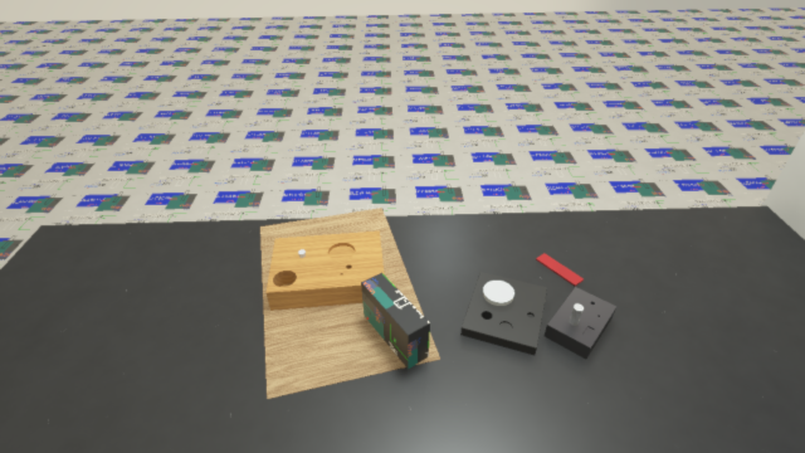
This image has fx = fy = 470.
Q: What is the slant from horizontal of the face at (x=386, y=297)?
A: Around 1°
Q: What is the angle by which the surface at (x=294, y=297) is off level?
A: Around 89°
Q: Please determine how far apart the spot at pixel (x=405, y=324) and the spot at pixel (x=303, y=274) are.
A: Around 21.8cm
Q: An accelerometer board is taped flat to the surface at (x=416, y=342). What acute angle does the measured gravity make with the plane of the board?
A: Around 0°
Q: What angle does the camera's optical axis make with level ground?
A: Around 38°
